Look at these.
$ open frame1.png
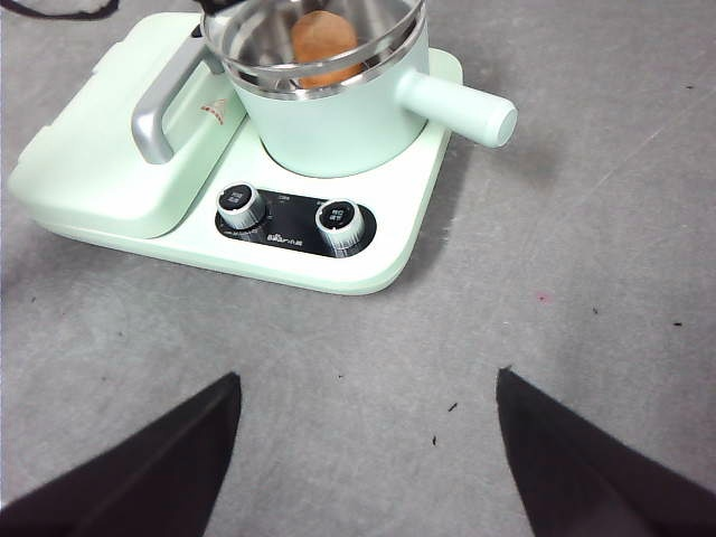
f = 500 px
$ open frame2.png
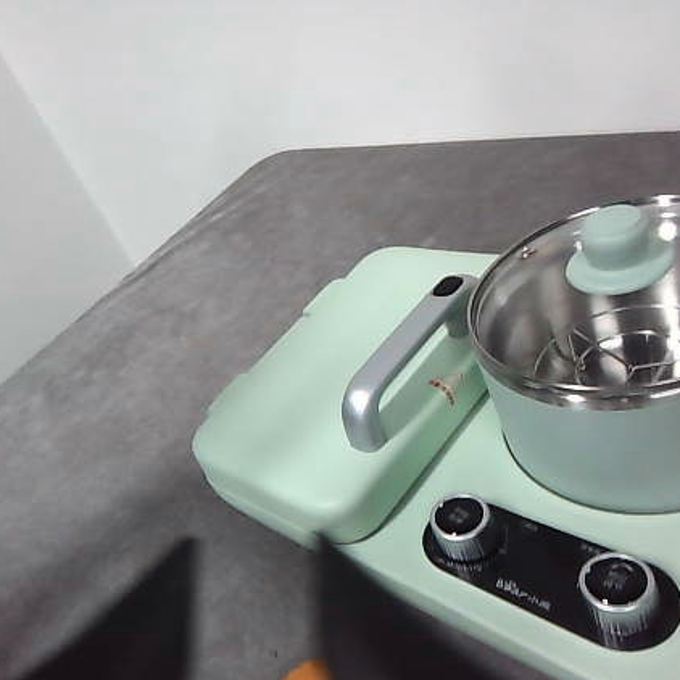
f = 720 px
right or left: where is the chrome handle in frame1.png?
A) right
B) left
B
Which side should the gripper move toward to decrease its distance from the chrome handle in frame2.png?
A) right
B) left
A
